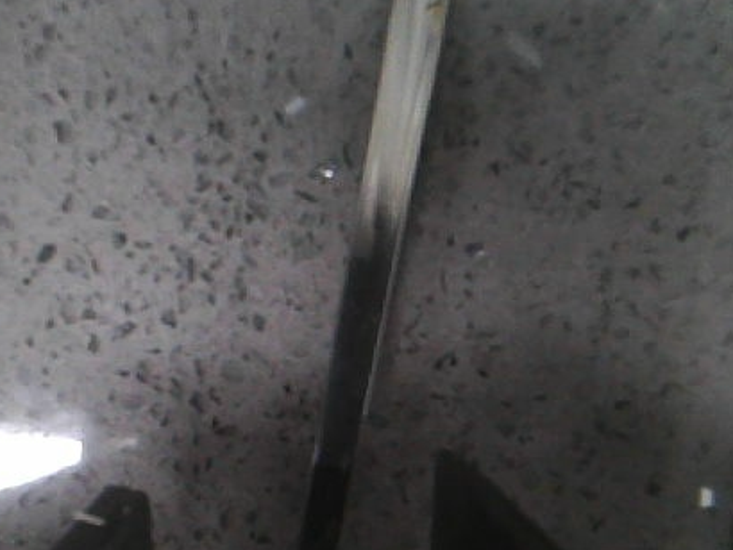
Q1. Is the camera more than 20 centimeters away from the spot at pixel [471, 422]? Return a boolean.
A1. false

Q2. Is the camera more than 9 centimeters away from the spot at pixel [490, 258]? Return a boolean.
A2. true

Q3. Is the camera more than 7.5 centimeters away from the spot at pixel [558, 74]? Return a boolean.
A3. true

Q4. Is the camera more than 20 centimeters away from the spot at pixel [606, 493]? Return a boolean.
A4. false

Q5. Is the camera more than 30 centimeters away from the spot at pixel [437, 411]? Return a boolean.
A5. false

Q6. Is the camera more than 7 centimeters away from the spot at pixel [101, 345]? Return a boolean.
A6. true

